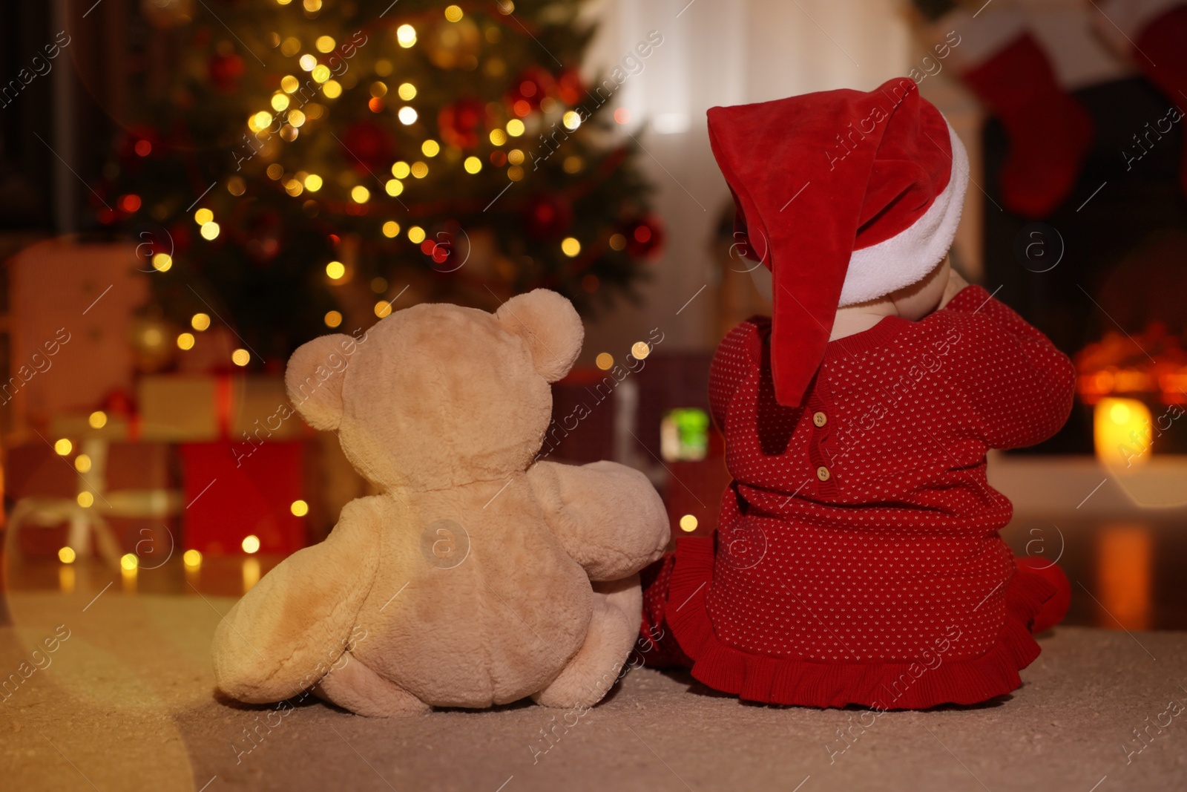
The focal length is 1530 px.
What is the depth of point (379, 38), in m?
2.028
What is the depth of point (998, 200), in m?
2.366
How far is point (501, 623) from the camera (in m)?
1.082
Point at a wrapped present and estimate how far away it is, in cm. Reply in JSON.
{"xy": [71, 326], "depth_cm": 208.8}
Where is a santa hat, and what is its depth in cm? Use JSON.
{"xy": [840, 205], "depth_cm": 109.1}
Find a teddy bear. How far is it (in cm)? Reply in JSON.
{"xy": [451, 528], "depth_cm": 109.0}
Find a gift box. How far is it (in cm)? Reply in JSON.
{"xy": [215, 407], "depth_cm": 190.9}
